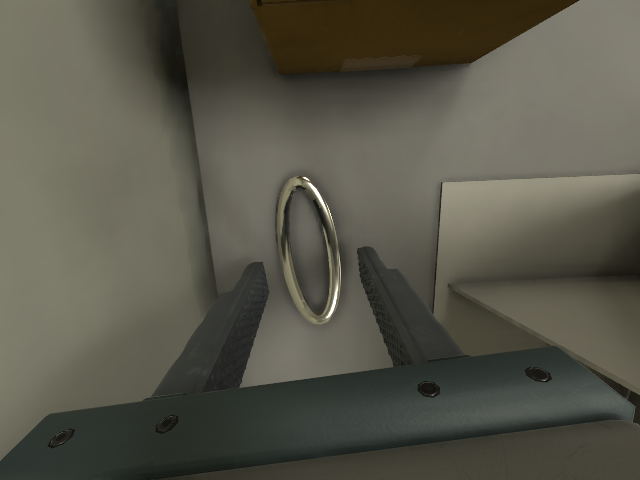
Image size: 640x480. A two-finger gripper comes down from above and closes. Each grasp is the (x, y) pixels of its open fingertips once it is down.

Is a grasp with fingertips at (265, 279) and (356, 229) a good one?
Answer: Yes

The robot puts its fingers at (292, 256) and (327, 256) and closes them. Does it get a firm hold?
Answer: No

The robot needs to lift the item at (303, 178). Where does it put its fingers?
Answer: [[267, 258], [353, 250]]

